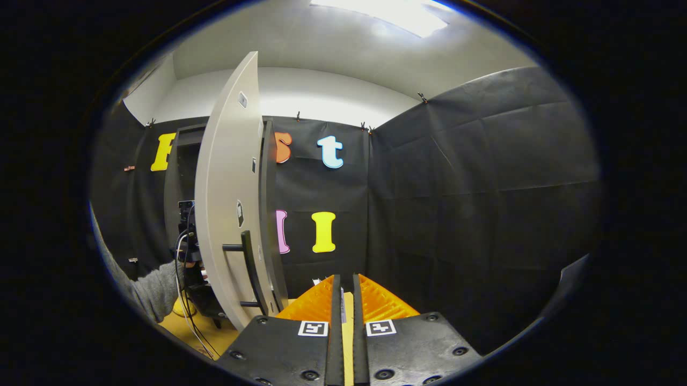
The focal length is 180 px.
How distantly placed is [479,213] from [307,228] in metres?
0.997

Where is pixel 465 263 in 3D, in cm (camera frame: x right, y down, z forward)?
(53.5, 33.6, 58.0)

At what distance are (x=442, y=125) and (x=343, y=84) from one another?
1657mm

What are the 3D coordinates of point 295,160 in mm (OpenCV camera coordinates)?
(-342, -290, 1118)

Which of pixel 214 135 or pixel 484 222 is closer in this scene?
pixel 214 135

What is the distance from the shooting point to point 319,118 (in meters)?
1.256

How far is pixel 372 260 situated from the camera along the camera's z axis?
1.218 metres

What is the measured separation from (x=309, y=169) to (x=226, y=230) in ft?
3.337

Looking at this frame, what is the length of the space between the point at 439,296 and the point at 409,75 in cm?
308.3

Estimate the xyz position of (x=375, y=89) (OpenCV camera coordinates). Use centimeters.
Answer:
(44.6, -178.6, 201.8)

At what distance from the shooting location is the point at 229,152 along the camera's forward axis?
0.198 metres

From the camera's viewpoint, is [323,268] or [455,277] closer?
[455,277]

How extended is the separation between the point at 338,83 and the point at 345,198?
1.668m

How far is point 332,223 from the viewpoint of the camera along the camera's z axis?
1.190 meters

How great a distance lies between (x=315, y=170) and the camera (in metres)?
1.172

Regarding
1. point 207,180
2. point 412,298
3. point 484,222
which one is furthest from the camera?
point 412,298

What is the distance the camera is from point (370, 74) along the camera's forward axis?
6.441 feet

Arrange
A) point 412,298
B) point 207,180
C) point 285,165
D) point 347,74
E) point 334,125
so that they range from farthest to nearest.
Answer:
point 347,74
point 334,125
point 285,165
point 412,298
point 207,180

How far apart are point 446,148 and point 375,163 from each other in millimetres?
629

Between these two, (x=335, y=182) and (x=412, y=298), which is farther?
(x=335, y=182)

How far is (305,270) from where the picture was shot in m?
1.075

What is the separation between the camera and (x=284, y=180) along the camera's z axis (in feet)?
3.532

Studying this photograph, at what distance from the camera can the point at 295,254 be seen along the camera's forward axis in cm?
106.3
